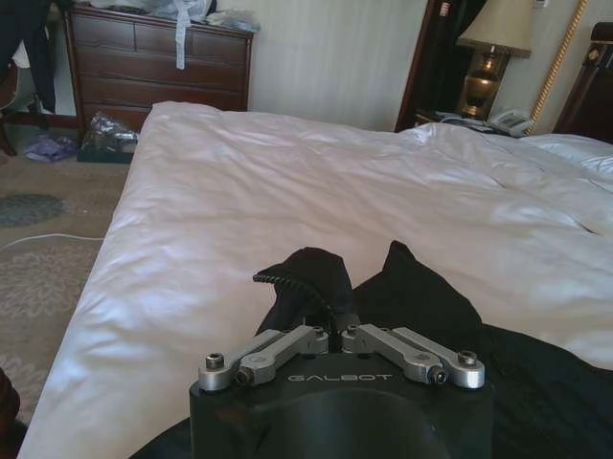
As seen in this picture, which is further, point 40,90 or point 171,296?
point 40,90

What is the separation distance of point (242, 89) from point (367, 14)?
4.517 ft

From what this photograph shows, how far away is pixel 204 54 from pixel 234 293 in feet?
8.48

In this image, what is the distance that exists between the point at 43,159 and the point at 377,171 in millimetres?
2232

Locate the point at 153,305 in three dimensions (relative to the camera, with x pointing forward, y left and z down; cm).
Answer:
(45.2, 18.5, 8.5)

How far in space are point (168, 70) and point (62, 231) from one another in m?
1.46

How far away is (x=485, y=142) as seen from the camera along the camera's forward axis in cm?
143.6

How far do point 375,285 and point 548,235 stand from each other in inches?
21.75

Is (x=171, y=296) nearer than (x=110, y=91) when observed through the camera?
Yes

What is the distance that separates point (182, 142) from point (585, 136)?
2.06 meters

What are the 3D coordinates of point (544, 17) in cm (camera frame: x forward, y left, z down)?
(224.2, -141.3, -130.2)

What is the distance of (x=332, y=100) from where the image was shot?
11.609ft

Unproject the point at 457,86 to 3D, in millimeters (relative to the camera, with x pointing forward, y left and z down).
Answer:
(3534, -1402, -1398)

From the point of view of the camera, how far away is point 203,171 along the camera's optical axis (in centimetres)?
85.8

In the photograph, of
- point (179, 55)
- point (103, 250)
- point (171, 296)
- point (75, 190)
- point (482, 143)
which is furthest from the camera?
point (179, 55)

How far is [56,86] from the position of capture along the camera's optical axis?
2623 millimetres

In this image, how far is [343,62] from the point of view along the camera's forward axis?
3.39 metres

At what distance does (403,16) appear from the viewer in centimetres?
334.4

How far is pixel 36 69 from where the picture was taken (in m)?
2.10

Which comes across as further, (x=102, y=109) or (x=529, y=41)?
(x=102, y=109)

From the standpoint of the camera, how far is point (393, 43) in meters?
3.43

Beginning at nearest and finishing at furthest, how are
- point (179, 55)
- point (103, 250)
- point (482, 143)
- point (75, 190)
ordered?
1. point (103, 250)
2. point (482, 143)
3. point (75, 190)
4. point (179, 55)

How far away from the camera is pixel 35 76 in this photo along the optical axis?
211.7 cm
